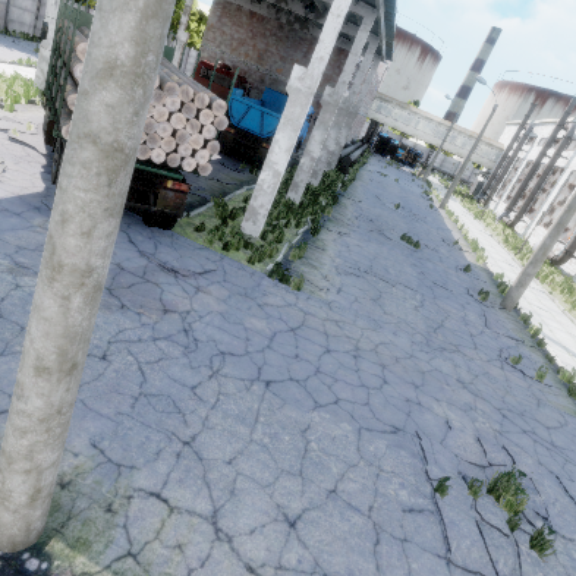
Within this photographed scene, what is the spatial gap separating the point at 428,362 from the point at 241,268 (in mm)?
5005

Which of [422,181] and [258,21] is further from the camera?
[422,181]

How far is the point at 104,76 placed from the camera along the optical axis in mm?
2535

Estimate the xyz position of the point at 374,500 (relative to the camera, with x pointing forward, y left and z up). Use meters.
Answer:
(6.33, -1.15, -2.85)

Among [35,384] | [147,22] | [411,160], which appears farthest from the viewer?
[411,160]

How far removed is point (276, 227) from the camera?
15600 millimetres

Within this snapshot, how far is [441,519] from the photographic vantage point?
257 inches

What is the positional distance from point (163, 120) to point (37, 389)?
7790 millimetres

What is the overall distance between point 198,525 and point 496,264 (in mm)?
25206

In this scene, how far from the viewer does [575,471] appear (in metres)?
9.21

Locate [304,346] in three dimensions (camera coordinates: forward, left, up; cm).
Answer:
(937, -30, -117)

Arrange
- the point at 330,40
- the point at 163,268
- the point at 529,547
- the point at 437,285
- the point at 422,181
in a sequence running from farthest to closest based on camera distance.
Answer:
1. the point at 422,181
2. the point at 437,285
3. the point at 330,40
4. the point at 163,268
5. the point at 529,547

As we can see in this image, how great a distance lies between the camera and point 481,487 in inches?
284

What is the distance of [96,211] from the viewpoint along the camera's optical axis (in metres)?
2.85

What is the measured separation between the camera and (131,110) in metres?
2.67

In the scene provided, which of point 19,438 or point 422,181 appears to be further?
point 422,181

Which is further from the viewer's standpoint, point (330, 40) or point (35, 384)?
point (330, 40)

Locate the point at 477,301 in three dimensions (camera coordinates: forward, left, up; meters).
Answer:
(17.77, -7.02, -0.49)

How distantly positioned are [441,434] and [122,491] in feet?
18.9

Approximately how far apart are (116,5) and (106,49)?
0.72 ft

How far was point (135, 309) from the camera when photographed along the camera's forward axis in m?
8.14

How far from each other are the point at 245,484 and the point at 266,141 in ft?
68.4

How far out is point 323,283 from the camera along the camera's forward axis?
12.9 m
